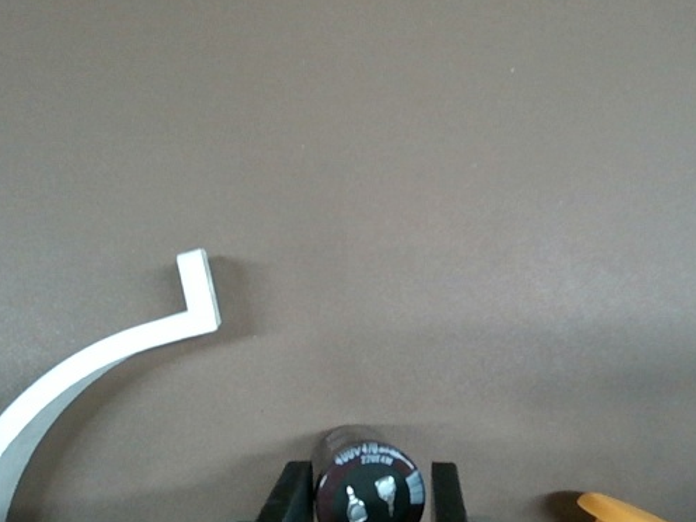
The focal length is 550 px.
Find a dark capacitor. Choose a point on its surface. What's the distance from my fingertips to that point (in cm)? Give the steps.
Where the fingertips would meet: pixel (370, 513), depth ≈ 16.4 cm
Dark capacitor: pixel (371, 498), depth ≈ 14.0 cm
Ahead = object depth − fingertip depth = 14.0 − 16.4 = -2.4 cm
Right of the fingertips ≈ 0.2 cm
Down from the fingertips ≈ -1.3 cm
Total distance = √(ahead² + right² + down²) = √((-2.4)² + 0.2² + (-1.3)²) = 2.7 cm
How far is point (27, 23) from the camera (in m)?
0.181
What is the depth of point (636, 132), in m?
0.223
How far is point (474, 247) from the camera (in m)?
0.204
